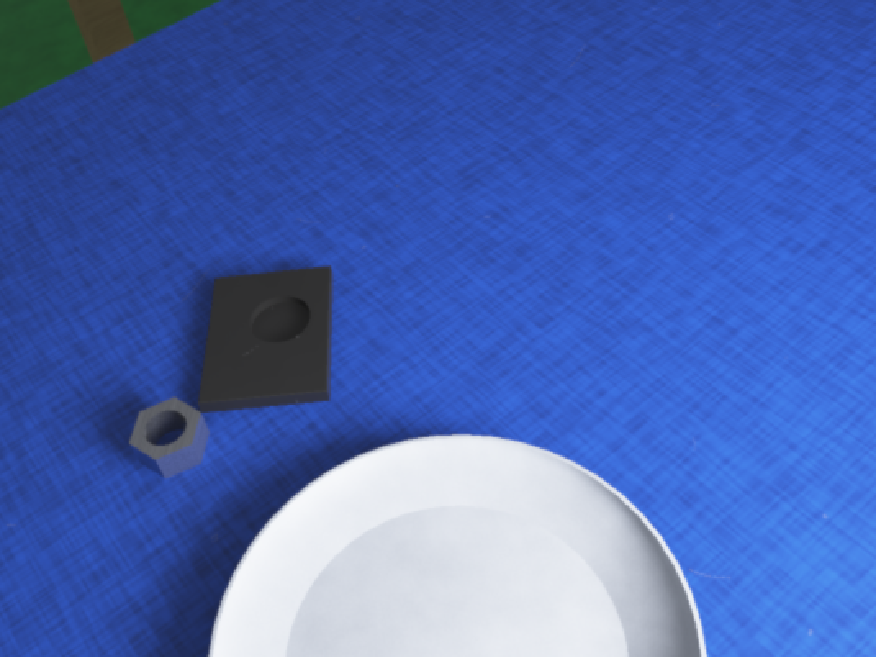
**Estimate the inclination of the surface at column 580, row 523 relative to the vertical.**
67 degrees

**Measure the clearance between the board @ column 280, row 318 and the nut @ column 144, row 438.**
7 millimeters

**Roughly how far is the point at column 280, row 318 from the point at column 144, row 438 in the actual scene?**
102 millimeters

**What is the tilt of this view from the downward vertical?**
41 degrees

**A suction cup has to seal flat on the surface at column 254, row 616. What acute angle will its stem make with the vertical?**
26 degrees

